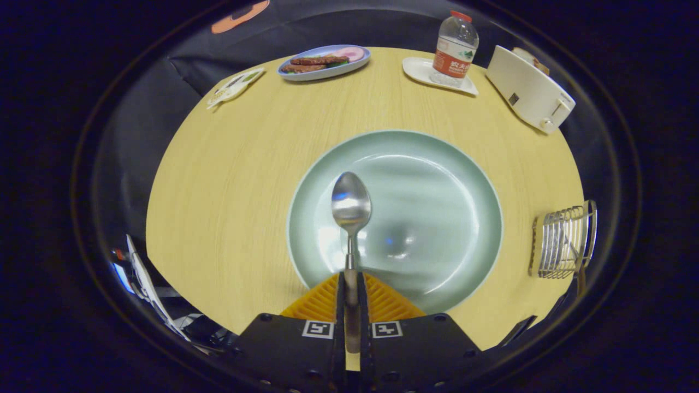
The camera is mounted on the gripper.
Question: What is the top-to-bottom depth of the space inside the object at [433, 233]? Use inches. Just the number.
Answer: 0.9

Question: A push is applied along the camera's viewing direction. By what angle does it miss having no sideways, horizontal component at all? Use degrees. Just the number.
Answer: 17

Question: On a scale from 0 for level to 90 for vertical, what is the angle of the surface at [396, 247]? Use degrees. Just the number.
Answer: 0

